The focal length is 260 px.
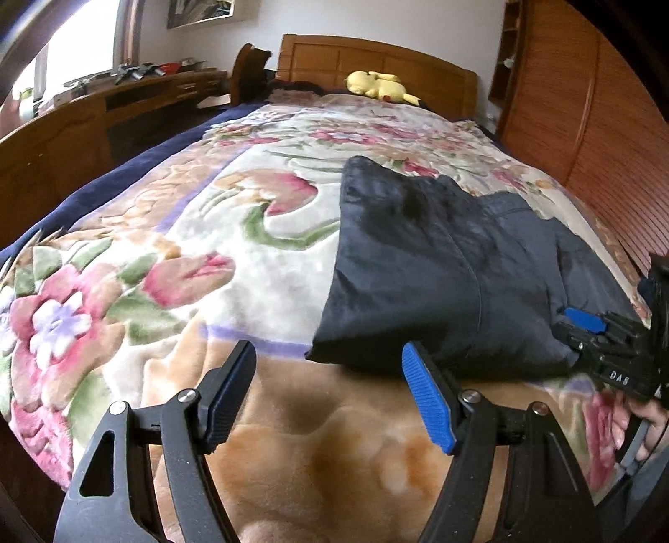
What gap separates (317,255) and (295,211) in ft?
0.271

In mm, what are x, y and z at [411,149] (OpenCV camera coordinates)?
(228, -359, 613)

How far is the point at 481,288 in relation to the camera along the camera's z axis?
15.0cm

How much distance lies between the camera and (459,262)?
0.560 ft

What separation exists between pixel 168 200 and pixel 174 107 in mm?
1261

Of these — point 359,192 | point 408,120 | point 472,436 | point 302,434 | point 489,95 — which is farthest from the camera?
point 489,95

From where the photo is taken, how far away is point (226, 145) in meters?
0.473

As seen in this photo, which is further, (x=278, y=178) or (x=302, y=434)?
(x=278, y=178)

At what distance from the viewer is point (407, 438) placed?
0.105m

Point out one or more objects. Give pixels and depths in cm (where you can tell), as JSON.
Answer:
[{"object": "wooden headboard", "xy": [376, 63], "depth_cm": 122.2}, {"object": "dark navy garment", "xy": [439, 267], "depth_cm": 15.8}, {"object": "yellow plush toy", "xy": [379, 86], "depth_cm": 118.6}, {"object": "slatted wooden wardrobe", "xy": [586, 105]}, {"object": "floral blanket", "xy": [209, 251], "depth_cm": 21.8}]

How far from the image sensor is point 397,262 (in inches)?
6.26

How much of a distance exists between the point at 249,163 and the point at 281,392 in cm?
39.3

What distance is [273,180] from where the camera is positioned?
1.132ft

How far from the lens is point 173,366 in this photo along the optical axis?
122mm

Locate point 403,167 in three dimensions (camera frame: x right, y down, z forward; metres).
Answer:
(0.155, -0.231, 0.477)

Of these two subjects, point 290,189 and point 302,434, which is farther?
point 290,189

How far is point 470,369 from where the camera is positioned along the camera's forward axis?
137 mm

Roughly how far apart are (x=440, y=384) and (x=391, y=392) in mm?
58
